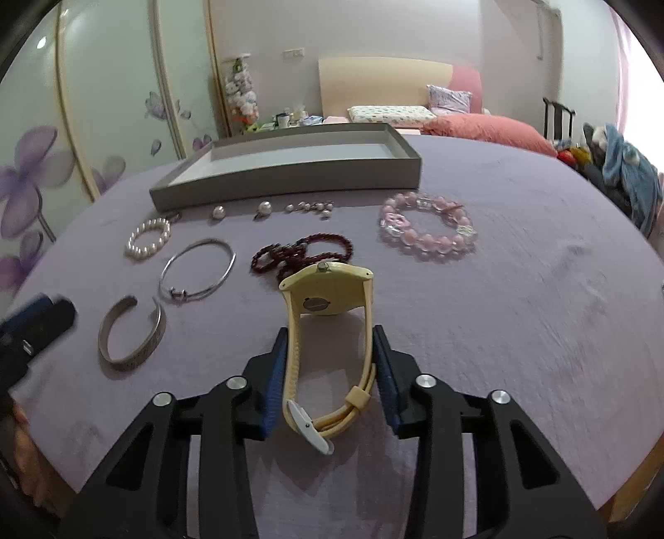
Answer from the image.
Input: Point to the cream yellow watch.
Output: (327, 290)
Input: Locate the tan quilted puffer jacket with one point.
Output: No tan quilted puffer jacket visible.
